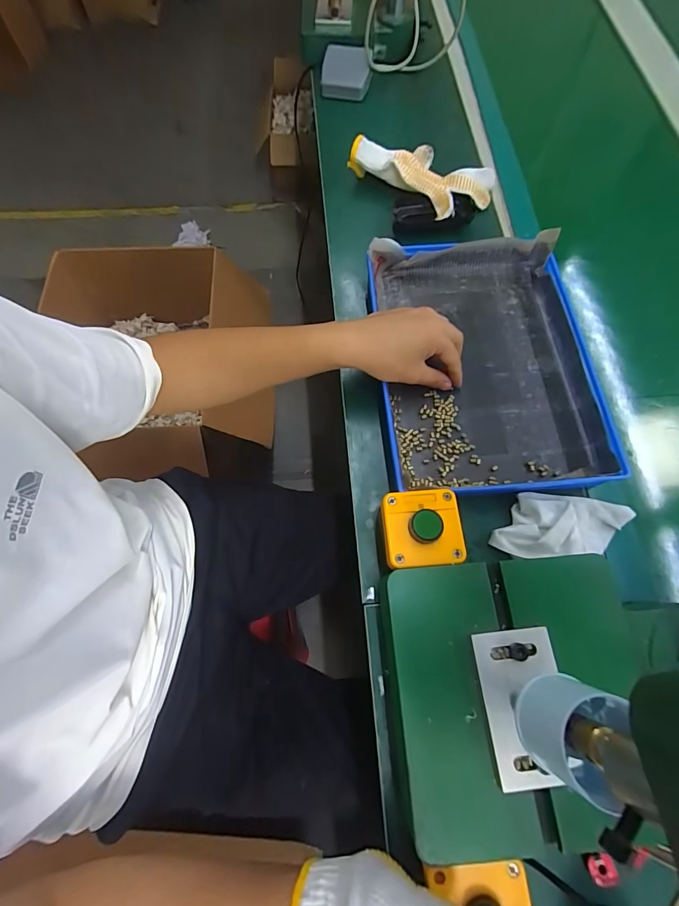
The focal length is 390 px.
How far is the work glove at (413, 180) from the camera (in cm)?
57.8
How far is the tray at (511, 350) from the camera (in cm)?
46.2
